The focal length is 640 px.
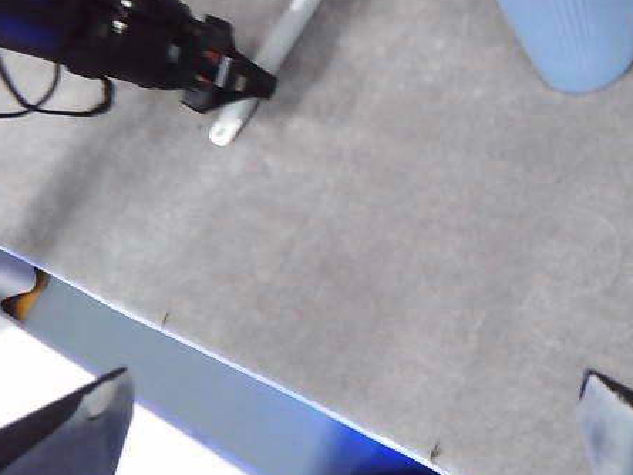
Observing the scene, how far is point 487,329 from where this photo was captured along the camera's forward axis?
0.339 m

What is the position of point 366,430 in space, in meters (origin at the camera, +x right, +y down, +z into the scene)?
(0.028, 0.107, 0.352)

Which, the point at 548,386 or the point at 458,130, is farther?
the point at 458,130

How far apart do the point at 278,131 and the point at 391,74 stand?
0.305 feet

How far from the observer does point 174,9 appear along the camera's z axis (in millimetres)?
412

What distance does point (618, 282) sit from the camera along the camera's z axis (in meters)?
0.315

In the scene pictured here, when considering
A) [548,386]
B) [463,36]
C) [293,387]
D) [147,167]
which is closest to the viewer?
[548,386]

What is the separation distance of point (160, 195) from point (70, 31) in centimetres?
15.7

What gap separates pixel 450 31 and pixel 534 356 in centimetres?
22.9

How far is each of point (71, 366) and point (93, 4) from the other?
0.847 ft

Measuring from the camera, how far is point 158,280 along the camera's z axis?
475 mm

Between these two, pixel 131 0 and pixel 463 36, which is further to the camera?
pixel 463 36

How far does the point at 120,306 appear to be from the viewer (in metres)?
0.483

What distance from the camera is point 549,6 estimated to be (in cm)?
29.6

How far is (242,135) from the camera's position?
49.2 centimetres

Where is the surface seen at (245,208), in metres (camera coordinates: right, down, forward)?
(-0.050, -0.021, 0.461)

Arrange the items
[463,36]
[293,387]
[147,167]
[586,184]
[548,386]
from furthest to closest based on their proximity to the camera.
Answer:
1. [147,167]
2. [463,36]
3. [293,387]
4. [586,184]
5. [548,386]

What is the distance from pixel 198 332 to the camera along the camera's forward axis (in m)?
0.437

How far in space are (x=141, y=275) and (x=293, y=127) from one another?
15.7cm

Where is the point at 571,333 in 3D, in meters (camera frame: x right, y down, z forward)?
(0.129, 0.049, 0.316)

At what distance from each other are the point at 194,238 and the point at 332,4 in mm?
207

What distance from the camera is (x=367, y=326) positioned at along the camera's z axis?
1.233 ft
